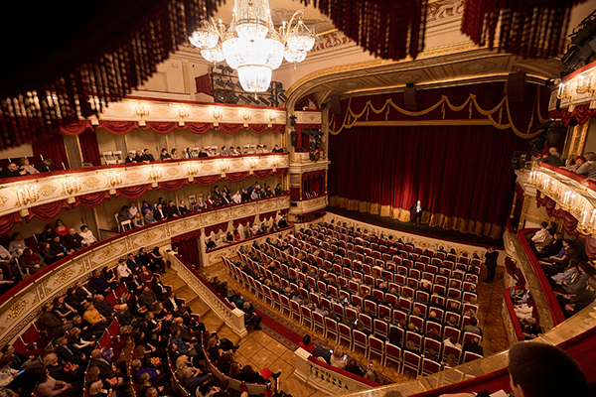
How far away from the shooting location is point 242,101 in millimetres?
14484

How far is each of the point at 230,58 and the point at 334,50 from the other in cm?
782

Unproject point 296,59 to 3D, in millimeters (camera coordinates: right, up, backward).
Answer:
(-32, 3031, -5879)

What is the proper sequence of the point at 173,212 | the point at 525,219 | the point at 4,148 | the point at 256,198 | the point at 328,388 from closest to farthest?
1. the point at 4,148
2. the point at 328,388
3. the point at 525,219
4. the point at 173,212
5. the point at 256,198

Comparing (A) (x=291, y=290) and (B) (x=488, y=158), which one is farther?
(B) (x=488, y=158)

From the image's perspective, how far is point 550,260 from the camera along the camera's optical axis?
6641 millimetres

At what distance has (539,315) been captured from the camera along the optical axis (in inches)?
204

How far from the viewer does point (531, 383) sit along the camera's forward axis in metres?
1.17

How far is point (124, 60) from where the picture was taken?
3.52 ft

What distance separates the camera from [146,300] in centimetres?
715

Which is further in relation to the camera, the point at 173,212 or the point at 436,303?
the point at 173,212

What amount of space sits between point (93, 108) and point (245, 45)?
383 cm

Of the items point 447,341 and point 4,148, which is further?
point 447,341

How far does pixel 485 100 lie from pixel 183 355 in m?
13.9

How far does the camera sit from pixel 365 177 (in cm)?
1622

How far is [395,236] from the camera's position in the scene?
13453mm

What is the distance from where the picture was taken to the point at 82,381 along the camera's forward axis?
466 centimetres

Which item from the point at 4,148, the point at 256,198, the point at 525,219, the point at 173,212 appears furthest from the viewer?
the point at 256,198

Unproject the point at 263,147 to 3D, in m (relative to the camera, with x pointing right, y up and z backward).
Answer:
(-1.92, 2.86, -15.15)

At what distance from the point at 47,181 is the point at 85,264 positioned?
2.52 metres

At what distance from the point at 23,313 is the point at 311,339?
21.5 feet

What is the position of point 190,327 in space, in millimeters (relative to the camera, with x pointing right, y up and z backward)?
(-2544, -3037, -6391)

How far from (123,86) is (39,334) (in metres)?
8.07
